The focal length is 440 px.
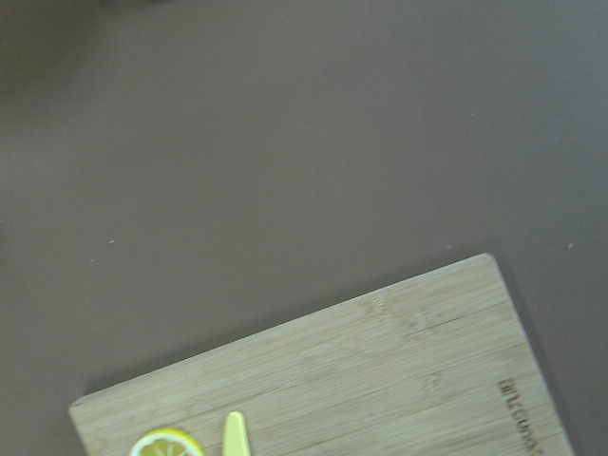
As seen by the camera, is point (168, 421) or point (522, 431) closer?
point (522, 431)

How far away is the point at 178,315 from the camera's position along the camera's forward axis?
1.106 ft

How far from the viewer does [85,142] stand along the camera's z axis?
1.110 ft

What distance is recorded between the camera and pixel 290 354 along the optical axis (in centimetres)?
31.4

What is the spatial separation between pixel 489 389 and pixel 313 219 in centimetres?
16.9

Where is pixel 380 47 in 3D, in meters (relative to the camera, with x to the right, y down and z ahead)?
(0.054, -0.130, 0.315)

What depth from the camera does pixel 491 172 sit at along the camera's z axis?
0.312 meters

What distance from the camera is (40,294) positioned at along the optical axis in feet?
1.137

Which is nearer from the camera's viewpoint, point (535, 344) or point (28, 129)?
point (535, 344)

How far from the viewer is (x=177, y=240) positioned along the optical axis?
0.335 metres

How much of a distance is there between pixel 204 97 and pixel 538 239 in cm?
26.2

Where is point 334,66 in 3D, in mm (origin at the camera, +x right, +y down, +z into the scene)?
(22, -118, 319)

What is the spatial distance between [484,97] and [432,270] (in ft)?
0.418

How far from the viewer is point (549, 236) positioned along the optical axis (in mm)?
310

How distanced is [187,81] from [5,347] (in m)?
0.256

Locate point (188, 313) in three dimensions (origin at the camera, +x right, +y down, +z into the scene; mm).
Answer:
(-88, 63, 336)

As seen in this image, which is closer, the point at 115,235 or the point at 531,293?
the point at 531,293

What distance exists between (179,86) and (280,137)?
0.086m

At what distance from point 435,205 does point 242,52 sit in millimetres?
179

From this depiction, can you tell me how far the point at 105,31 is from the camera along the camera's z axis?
13.12 inches

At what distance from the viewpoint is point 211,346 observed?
0.336m
